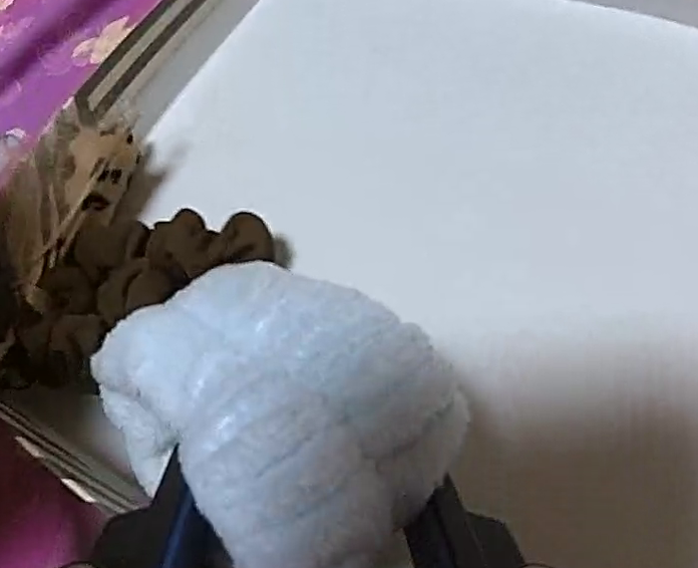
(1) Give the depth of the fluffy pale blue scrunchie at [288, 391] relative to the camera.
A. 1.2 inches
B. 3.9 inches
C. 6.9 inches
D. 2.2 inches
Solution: B. 3.9 inches
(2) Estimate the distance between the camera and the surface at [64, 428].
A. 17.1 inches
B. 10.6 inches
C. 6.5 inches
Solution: C. 6.5 inches
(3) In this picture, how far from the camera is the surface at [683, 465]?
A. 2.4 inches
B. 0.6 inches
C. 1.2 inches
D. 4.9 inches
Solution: D. 4.9 inches
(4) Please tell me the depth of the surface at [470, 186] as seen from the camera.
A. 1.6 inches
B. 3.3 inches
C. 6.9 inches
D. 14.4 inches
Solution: C. 6.9 inches
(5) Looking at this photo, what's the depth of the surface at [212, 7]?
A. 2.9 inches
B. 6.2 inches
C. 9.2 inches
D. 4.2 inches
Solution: C. 9.2 inches
